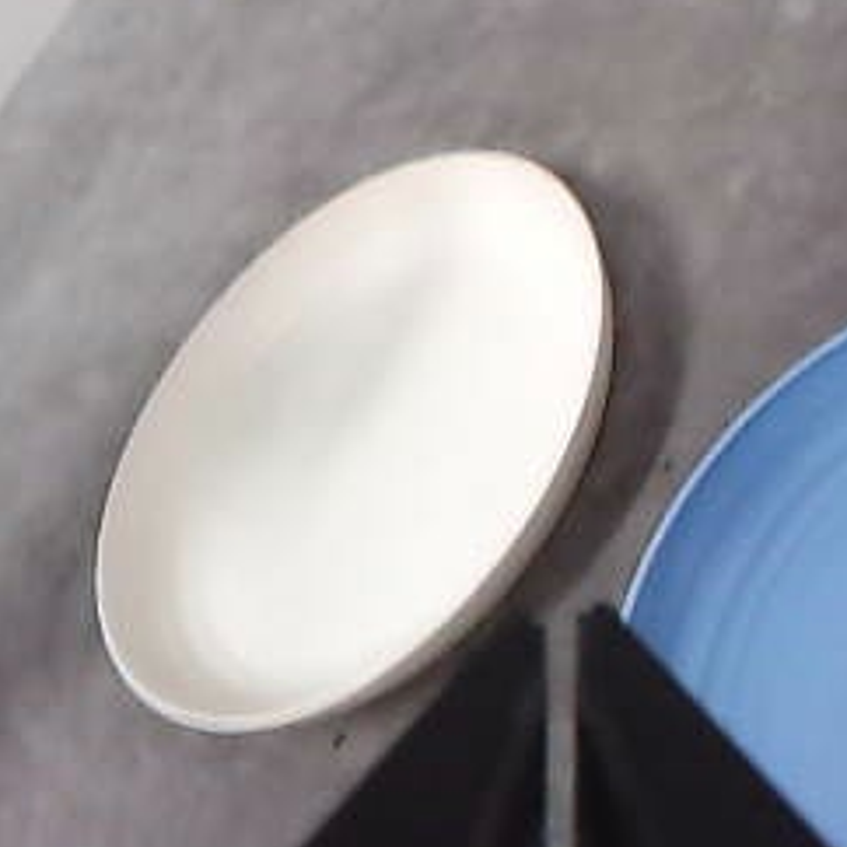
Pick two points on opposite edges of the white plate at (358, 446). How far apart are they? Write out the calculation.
True span ≈ 19.7 cm
Edges: (161, 709), (556, 183)
Span in the image = √((556 - 161)² + (709 - 183)²) = 658 px
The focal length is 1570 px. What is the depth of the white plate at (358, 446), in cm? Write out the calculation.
Distance from the camera = focal length × true span / span in the image = 1570 × 19.7 / 658 = 47.0 cm
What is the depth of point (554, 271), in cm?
48.3
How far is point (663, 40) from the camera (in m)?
0.541
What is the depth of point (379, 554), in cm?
47.4
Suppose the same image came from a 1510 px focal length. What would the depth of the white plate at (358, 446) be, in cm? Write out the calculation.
Distance from the camera = focal length × true span / span in the image = 1510 × 19.7 / 658 = 45.2 cm
